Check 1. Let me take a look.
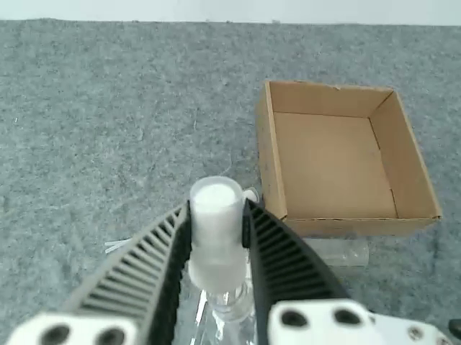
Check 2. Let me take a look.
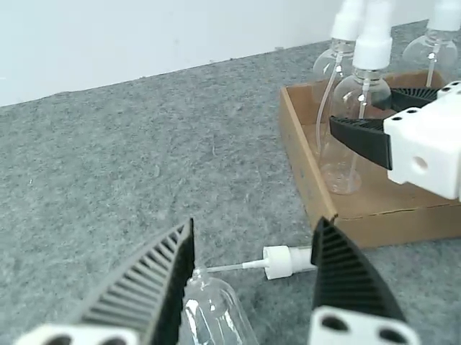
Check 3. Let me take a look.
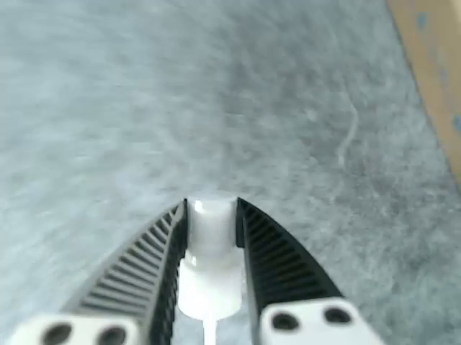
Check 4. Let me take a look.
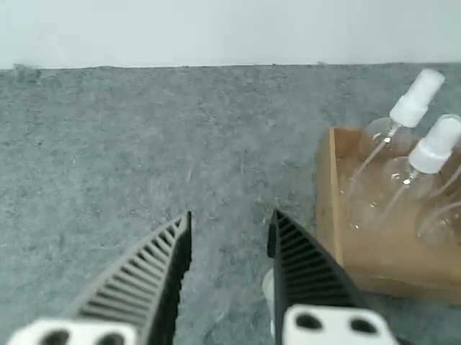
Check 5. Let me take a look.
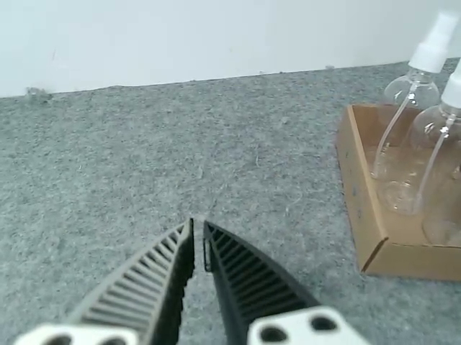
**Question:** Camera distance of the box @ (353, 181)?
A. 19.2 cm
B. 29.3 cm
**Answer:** B

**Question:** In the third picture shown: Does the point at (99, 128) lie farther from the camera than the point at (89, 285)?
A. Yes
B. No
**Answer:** A

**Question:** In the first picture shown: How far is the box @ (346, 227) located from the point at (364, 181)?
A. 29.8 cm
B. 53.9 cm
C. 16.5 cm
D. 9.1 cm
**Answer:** D

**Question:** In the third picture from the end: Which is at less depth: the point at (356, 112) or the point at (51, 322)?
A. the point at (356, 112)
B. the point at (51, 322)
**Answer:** B

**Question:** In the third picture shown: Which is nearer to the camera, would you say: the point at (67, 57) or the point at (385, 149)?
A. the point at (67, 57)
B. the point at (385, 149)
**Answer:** B

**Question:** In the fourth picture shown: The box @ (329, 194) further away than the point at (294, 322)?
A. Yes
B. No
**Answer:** A

